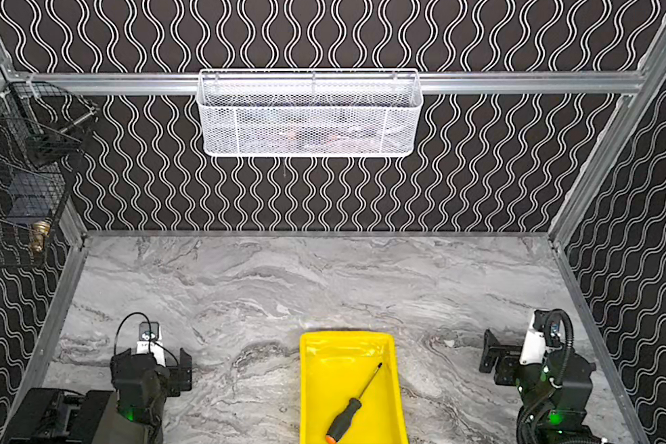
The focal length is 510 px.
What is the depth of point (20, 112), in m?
0.966
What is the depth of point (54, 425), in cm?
54.9
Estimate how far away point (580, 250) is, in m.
1.190
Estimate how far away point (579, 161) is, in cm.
110.3
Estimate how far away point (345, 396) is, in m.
0.949
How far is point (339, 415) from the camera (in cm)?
91.7
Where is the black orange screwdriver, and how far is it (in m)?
(340, 426), 0.901 m
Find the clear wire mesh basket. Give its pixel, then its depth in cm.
(275, 106), 60.8 cm
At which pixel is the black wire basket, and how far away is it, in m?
(3, 202), 0.953 m
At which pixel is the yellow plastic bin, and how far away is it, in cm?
(351, 407), 93.3 cm
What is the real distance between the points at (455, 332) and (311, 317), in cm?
30.5
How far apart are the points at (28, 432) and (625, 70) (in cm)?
113.7
